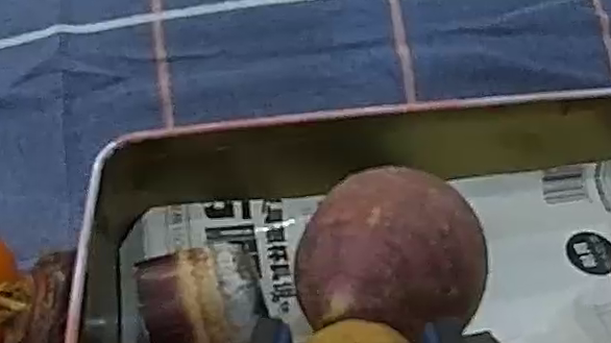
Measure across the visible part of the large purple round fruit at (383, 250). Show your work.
Real size ≈ 4.4 cm
Opposite edges: (302, 240), (486, 264)
Size in the image = √((486 - 302)² + (264 - 240)²) = 186 px
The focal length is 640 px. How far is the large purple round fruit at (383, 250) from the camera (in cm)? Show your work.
Depth = focal length × real size / size in the image = 640 × 4.4 / 186 = 15.1 cm
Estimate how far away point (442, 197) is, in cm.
15.1
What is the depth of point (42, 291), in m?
0.146
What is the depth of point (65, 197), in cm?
20.7
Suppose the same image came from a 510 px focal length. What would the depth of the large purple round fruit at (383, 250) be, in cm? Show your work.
Depth = focal length × real size / size in the image = 510 × 4.4 / 186 = 12.1 cm
